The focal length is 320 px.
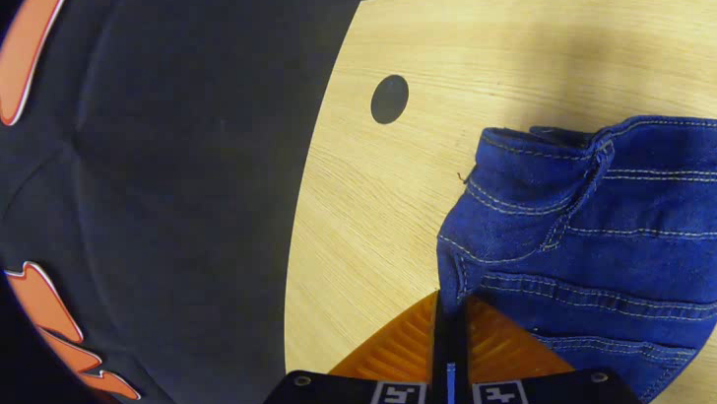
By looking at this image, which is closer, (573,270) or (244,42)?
(573,270)

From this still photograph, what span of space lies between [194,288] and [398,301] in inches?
8.85

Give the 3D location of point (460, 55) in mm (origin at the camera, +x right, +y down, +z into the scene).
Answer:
(75, -129, 210)

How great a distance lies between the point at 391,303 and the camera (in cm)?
26.5

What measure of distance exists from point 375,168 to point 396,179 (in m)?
0.030

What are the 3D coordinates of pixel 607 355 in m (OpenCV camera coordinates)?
(0.119, 0.100, 0.109)

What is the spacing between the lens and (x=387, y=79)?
10.85 inches

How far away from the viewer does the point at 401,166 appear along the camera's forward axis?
10.09 inches

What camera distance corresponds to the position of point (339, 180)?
0.327 metres

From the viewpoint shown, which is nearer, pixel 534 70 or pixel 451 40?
pixel 534 70

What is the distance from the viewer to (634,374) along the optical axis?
93mm

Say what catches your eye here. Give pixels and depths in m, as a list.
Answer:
- table (422, 215): 0.237 m
- jeans (609, 225): 0.118 m

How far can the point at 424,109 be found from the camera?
238 millimetres

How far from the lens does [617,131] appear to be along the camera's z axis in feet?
0.375

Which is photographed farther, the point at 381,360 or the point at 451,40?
the point at 451,40

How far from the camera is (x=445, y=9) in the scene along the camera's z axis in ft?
0.732

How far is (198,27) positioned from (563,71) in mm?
285

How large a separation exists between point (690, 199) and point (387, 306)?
24.6cm
